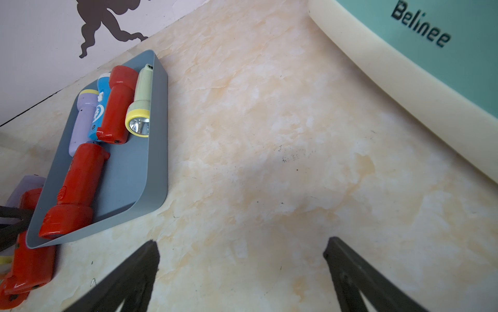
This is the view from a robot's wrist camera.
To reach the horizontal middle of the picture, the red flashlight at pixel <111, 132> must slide right.
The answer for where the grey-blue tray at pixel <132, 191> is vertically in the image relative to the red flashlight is down.
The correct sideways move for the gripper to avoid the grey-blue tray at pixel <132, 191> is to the right.
